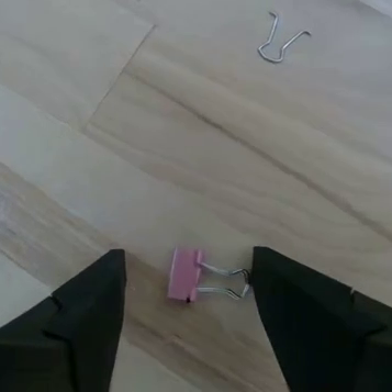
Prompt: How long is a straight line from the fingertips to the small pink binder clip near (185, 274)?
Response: 0.006 metres

